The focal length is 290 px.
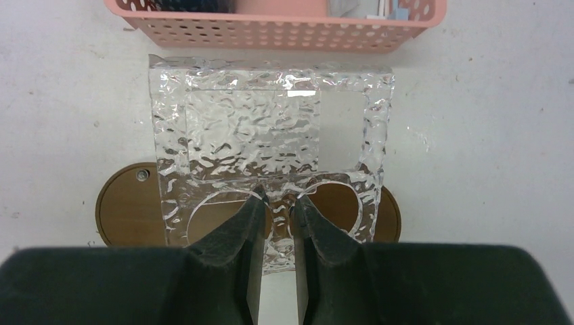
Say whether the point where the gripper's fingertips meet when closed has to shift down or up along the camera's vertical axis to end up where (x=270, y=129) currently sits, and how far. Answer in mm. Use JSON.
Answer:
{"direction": "up", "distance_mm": 32}

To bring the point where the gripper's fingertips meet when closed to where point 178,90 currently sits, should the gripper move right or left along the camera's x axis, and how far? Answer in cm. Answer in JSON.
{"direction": "left", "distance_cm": 3.8}

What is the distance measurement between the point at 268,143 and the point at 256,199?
2.5 cm

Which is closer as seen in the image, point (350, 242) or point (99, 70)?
point (350, 242)

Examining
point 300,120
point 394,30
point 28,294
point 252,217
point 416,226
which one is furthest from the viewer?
point 416,226

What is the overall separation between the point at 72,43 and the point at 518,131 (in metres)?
0.522

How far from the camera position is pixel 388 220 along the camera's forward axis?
30.3 cm

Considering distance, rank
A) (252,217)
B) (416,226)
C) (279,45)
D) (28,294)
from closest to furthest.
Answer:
(28,294)
(252,217)
(279,45)
(416,226)

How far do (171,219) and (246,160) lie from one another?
0.043 metres

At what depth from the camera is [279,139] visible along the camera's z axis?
0.130 m

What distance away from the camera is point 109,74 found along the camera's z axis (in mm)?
320

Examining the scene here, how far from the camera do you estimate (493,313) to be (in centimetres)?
2.9

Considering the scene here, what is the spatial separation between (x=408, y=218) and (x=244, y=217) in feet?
0.921

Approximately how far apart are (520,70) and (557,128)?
0.272 feet

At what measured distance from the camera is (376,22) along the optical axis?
25.8 cm

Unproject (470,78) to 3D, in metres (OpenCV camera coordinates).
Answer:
(0.220, -0.099, 0.345)

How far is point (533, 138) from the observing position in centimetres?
34.7

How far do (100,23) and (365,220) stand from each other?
0.352 m

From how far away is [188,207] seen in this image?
0.130 meters

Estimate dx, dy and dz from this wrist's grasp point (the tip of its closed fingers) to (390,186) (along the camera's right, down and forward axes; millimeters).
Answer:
(123, 10, 185)

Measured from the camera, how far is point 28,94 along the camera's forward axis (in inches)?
12.37

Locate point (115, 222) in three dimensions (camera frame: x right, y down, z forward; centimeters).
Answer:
(-16.8, 6.0, 28.9)

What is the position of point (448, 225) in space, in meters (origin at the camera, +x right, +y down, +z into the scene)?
(0.189, 0.073, 0.337)

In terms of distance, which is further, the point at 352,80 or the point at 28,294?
the point at 352,80

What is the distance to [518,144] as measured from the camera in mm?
346

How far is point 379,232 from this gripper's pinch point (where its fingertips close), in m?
0.191

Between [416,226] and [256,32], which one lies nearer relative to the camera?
[256,32]
